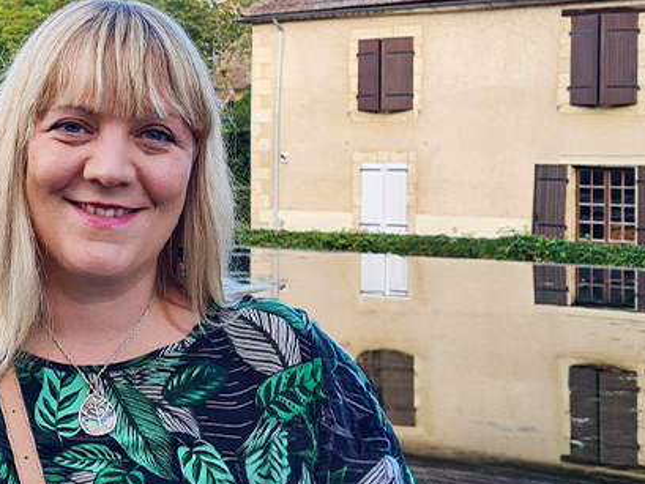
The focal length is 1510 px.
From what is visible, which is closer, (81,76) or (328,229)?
(81,76)

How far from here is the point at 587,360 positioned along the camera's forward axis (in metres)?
11.6

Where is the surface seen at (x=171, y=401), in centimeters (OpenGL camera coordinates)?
(-19, -21, -193)

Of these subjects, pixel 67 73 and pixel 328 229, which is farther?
pixel 328 229

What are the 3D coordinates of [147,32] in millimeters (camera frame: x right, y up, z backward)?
(-237, 286, -2038)

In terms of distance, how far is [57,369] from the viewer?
76.4 inches

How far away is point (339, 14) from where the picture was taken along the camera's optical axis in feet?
85.3

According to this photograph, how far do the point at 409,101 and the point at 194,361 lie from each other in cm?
2341

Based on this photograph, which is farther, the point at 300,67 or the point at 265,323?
the point at 300,67

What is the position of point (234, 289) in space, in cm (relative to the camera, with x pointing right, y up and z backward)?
(-13, -7, -216)

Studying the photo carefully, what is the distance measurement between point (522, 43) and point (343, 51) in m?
3.20

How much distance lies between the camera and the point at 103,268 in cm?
200

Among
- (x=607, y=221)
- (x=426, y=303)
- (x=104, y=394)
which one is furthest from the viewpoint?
(x=607, y=221)

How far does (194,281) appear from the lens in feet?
6.88

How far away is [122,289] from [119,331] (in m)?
0.06

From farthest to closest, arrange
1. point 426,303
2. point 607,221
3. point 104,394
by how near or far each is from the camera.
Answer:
point 607,221 → point 426,303 → point 104,394

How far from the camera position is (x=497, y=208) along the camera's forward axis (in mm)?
24499

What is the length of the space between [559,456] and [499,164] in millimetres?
16551

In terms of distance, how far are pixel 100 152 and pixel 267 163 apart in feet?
82.1

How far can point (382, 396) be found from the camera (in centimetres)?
974

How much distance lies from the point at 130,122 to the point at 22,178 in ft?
0.55

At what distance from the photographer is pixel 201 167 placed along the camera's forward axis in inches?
85.4

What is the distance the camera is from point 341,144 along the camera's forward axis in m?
26.0
